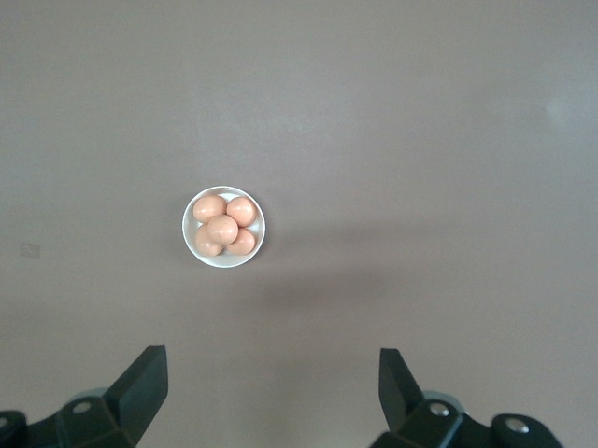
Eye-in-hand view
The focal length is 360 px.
How far sideways must you move the gripper to be aligned with the bowl near (225, 260)? 9.8cm left.
From the fingertips, how far forward (along the gripper axis) is the bowl near (225, 260)? 37.1cm more.
